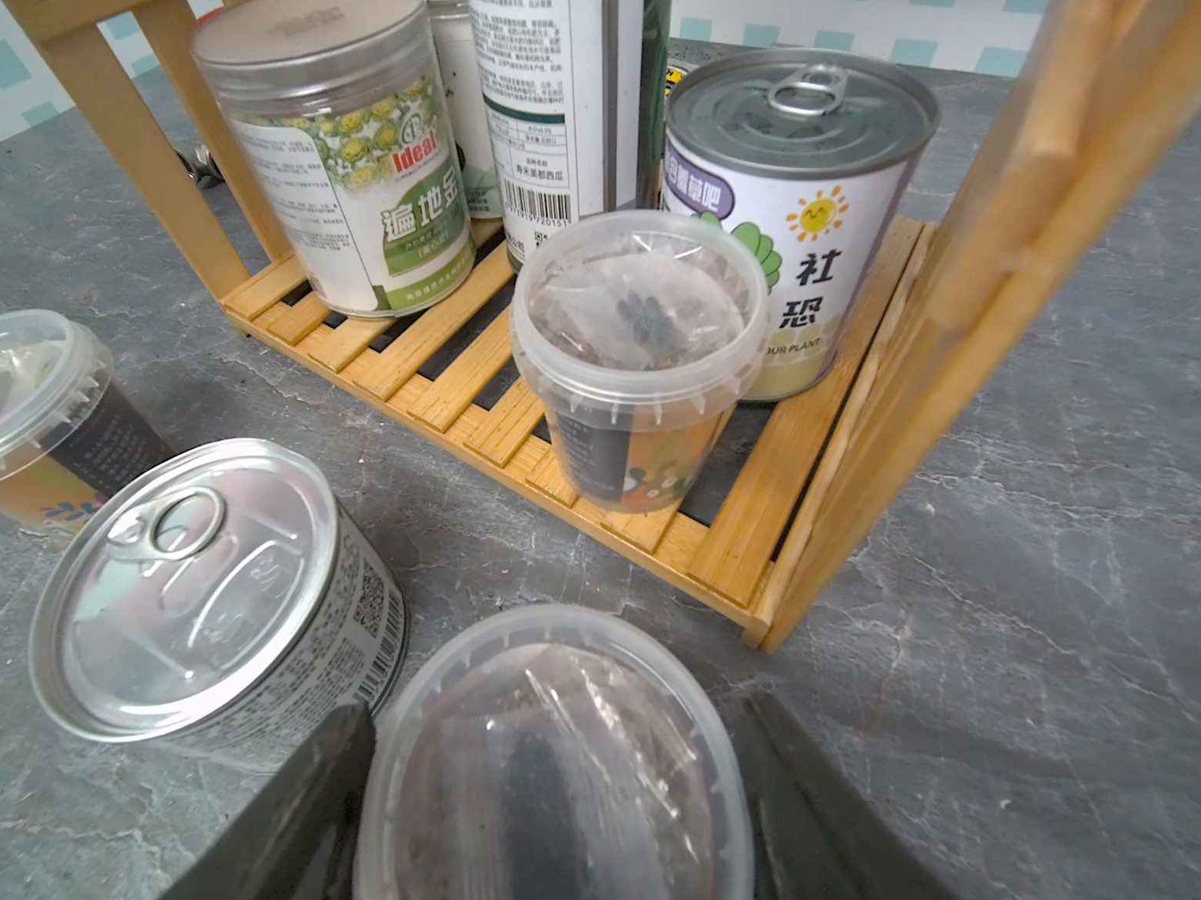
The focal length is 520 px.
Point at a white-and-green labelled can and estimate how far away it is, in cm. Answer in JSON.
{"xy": [796, 130], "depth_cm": 15.3}
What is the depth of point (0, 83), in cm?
50.0
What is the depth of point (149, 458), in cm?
21.5
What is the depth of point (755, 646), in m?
0.165
